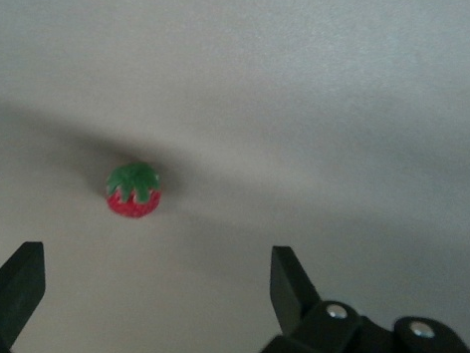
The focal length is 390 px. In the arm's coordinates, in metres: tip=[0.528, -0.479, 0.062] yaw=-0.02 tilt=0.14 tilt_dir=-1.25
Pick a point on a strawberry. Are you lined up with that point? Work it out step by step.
Strawberry: at (133, 190)
Where the gripper would land: (159, 199)
Gap right in the image: about -0.012 m
Gap up in the image: about 0.018 m
Image right, in the arm's axes = (cos(yaw), sin(yaw)) = (cos(-0.02), sin(-0.02)) = (1.000, -0.020)
Image up, in the arm's axes = (-sin(yaw), cos(yaw)) = (0.020, 1.000)
Move = gap right * image right + gap up * image up = -0.012 * (1.000, -0.020) + 0.018 * (0.020, 1.000) = (-0.012, 0.018) m
Target = tip + move = (0.528, -0.479) + (-0.012, 0.018) = (0.516, -0.461) m
Distance to move = sqrt((-0.012)^2 + 0.018^2) = 0.022 m
Lined up (within 0.02 m)? 0.022 >= 0.02, so no
